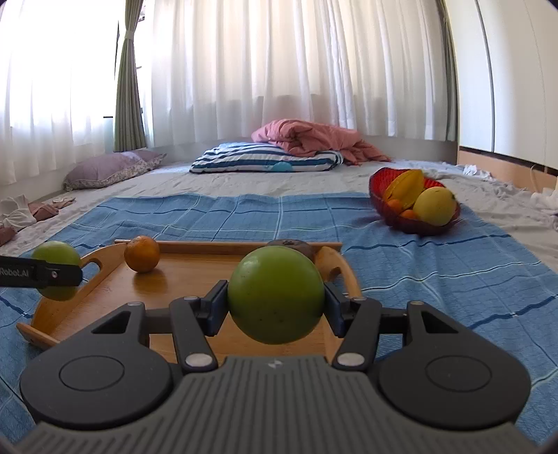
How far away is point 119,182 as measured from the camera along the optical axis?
4.017 ft

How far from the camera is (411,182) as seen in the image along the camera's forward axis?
0.49 metres

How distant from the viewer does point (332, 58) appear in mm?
1409

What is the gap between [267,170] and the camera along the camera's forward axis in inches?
44.50

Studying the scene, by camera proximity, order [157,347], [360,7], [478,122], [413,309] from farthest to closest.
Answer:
[360,7] > [478,122] > [157,347] > [413,309]

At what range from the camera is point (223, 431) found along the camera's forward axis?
3.5 centimetres

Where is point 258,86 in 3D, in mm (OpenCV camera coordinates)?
(-114, -875, 1519)

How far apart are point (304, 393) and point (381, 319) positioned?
0.159 feet

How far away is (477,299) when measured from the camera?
0.24m

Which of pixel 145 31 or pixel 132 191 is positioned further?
pixel 145 31

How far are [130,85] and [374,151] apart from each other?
1.64 metres

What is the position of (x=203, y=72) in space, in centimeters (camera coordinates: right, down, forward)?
(-48.5, -99.7, 148.3)

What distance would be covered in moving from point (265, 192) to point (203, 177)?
1.467 ft

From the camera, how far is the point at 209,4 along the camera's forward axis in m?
1.29

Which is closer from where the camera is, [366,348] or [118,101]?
[366,348]

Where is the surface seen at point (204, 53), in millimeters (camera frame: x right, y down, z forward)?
(-481, -1133, 1432)

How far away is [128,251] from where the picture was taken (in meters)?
0.31

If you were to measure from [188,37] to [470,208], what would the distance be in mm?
1848

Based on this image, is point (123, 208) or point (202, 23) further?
point (202, 23)

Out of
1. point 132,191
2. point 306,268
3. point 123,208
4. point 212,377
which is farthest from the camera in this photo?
point 132,191

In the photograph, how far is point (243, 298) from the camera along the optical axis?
4.32 inches

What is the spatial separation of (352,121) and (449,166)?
2.187 feet

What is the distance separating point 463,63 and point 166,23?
2008 millimetres
